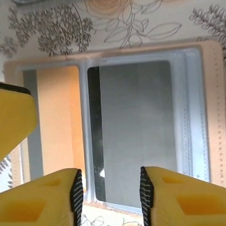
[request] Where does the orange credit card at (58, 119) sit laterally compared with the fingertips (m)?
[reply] 0.034 m to the left
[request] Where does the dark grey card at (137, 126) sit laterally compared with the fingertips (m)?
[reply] 0.017 m to the right
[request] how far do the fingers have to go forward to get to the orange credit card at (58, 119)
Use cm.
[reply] 8.7 cm
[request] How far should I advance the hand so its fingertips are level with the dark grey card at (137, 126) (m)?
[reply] 0.063 m
